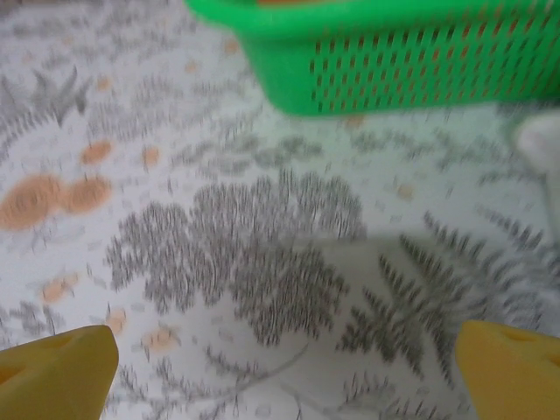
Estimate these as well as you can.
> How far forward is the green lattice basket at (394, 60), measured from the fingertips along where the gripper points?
approximately 130 millimetres
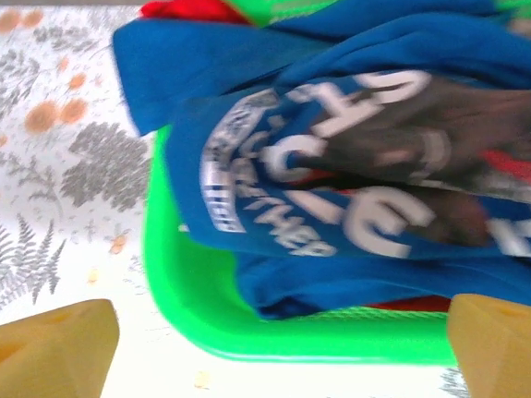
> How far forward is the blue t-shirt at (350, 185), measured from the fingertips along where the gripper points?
approximately 73 millimetres
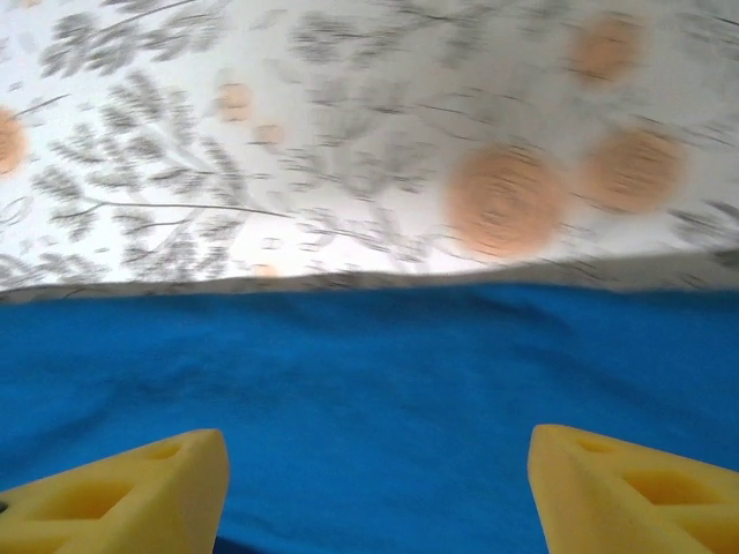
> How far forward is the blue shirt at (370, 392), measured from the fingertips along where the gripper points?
approximately 69 millimetres
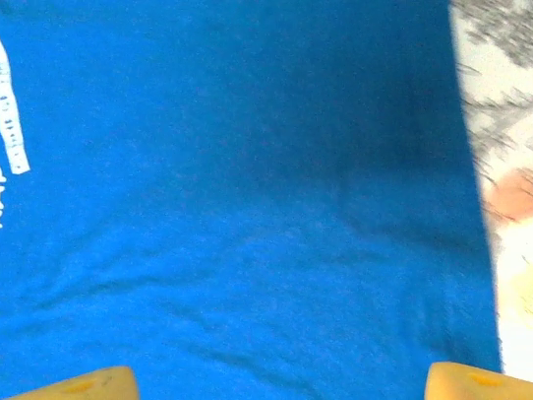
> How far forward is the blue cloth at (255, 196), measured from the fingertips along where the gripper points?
approximately 96 millimetres
